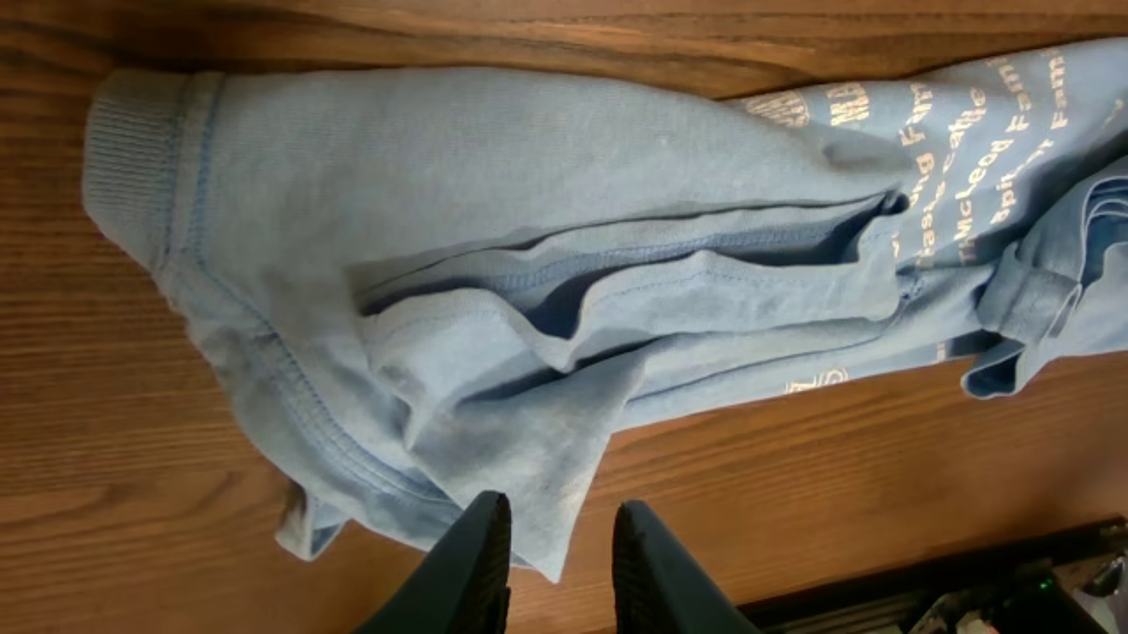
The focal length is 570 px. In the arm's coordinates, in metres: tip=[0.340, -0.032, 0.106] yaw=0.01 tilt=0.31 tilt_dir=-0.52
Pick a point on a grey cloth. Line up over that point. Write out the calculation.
Grey cloth: at (496, 265)
Spot straight below the gripper: (479, 255)
Offset right in the picture: about 0.005 m
Offset up in the picture: about -0.004 m
Picture right, in the arm's axes = (cos(yaw), sin(yaw)) = (cos(0.01), sin(0.01)) = (1.000, 0.010)
Picture up, in the arm's axes = (-sin(yaw), cos(yaw)) = (-0.010, 1.000)
Move = offset right * picture right + offset up * picture up = 0.005 * (1.000, 0.010) + (-0.004) * (-0.010, 1.000) = (0.005, -0.004) m
Target = tip + move = (0.340, -0.032) + (0.005, -0.004) = (0.345, -0.036) m
Distance to move = sqrt(0.005^2 + (-0.004)^2) = 0.006 m
Lined up before moving (within 0.02 m)? 0.006 < 0.02, so yes
